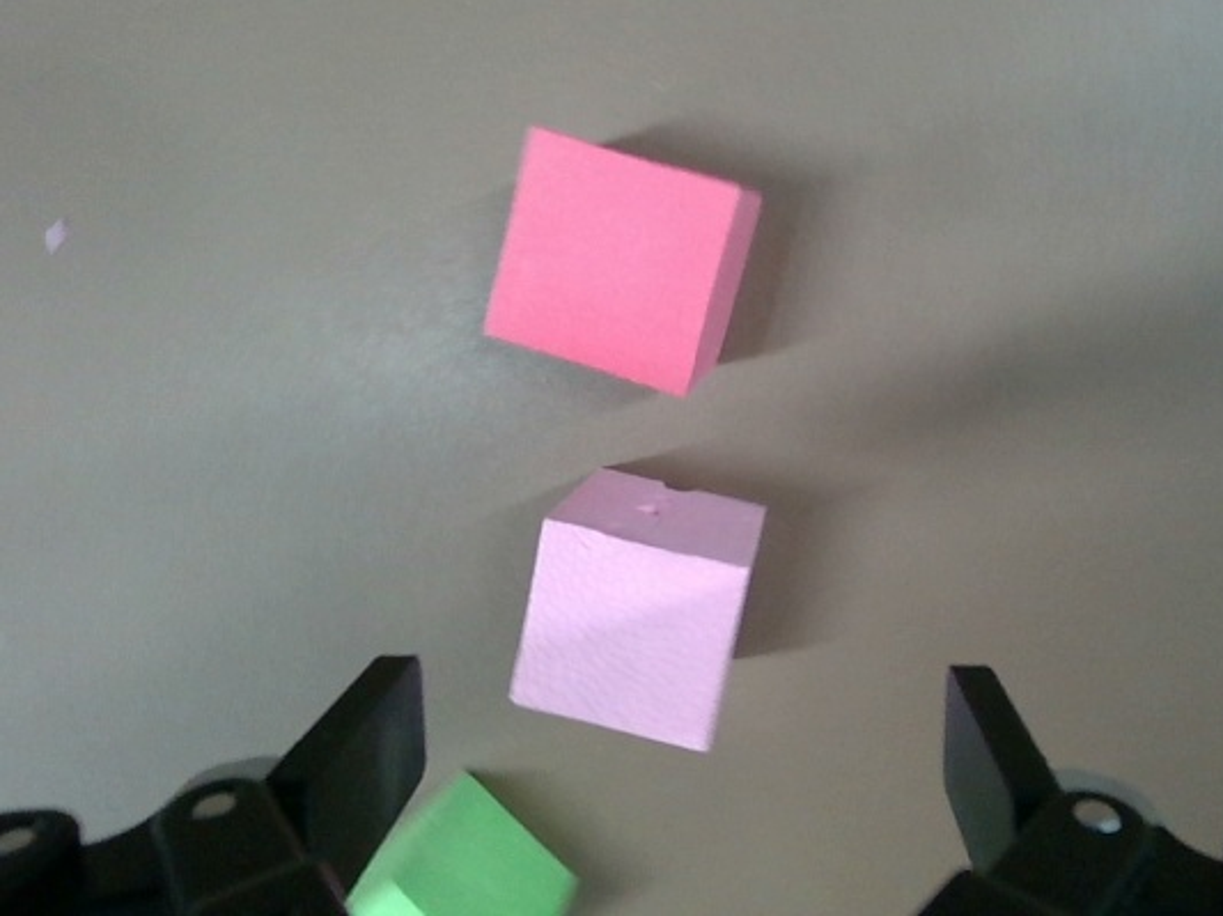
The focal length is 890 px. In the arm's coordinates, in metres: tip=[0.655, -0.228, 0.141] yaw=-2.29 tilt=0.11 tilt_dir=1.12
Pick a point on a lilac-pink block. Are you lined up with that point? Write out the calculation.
Lilac-pink block: pixel (639, 584)
Where the gripper would land: (741, 548)
Gap right in the picture ~ -0.028 m
Gap up in the picture ~ -0.007 m
Picture right, in the arm's axes = (cos(yaw), sin(yaw)) = (cos(-2.29), sin(-2.29)) = (-0.659, -0.752)
Picture up, in the arm's axes = (-sin(yaw), cos(yaw)) = (0.752, -0.659)
Move = gap right * picture right + gap up * picture up = -0.028 * (-0.659, -0.752) + (-0.007) * (0.752, -0.659) = (0.013, 0.026) m
Goal = tip + move = (0.655, -0.228) + (0.013, 0.026) = (0.668, -0.202) m
Length of the move = sqrt(0.013**2 + 0.026**2) = 0.029 m
Lined up (within 0.02 m)? 0.029 >= 0.02, so no
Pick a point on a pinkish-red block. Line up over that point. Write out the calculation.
Pinkish-red block: pixel (625, 251)
Where the gripper would land: (741, 548)
Gap right in the picture ~ -0.028 m
Gap up in the picture ~ 0.087 m
Picture right, in the arm's axes = (cos(yaw), sin(yaw)) = (cos(-2.29), sin(-2.29)) = (-0.659, -0.752)
Picture up, in the arm's axes = (-sin(yaw), cos(yaw)) = (0.752, -0.659)
Move = gap right * picture right + gap up * picture up = -0.028 * (-0.659, -0.752) + 0.087 * (0.752, -0.659) = (0.084, -0.036) m
Goal = tip + move = (0.655, -0.228) + (0.084, -0.036) = (0.739, -0.264) m
Length of the move = sqrt(0.084**2 + (-0.036)**2) = 0.091 m
Lined up before the move (within 0.02 m)? 0.091 >= 0.02, so no
